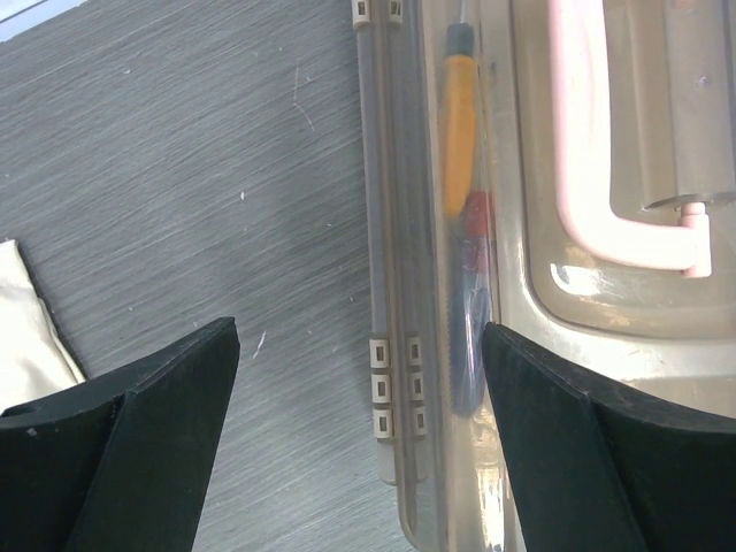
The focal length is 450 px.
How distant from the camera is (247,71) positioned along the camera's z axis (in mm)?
372

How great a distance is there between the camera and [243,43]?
37.3cm

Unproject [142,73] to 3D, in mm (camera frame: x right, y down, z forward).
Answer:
(-190, -172, 374)

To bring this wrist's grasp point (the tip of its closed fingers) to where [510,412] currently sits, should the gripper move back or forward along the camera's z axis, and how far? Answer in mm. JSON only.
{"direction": "back", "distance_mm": 25}

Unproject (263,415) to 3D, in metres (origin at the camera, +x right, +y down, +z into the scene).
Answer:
(-0.085, 0.111, 0.363)

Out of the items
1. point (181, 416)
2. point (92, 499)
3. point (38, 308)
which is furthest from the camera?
point (38, 308)

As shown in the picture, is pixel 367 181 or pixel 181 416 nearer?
pixel 181 416

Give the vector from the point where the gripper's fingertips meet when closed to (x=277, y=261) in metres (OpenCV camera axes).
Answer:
(-0.072, -0.030, 0.218)

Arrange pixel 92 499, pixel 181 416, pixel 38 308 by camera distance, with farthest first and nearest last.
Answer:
pixel 38 308 > pixel 181 416 > pixel 92 499

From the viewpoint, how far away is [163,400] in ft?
0.309

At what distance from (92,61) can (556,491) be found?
45.2 centimetres

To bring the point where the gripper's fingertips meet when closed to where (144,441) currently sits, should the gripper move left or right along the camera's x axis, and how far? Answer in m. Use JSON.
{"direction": "left", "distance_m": 0.041}

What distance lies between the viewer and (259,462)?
0.362m

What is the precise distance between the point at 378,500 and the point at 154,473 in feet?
1.009

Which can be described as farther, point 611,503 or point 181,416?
point 181,416

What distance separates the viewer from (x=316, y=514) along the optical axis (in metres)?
0.360

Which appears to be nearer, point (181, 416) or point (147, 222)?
point (181, 416)

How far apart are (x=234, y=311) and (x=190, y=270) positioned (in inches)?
1.93

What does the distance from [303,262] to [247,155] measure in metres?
0.100

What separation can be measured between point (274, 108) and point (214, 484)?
311 mm

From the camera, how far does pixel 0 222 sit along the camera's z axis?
372mm

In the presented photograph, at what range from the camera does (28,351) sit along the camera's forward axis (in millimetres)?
344

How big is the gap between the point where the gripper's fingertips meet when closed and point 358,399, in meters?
0.228

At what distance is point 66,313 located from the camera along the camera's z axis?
0.369 meters

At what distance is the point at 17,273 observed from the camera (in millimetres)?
358

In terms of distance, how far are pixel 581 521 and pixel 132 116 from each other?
41.5cm

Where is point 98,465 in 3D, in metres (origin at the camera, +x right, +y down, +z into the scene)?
(-0.043, 0.030, 0.071)
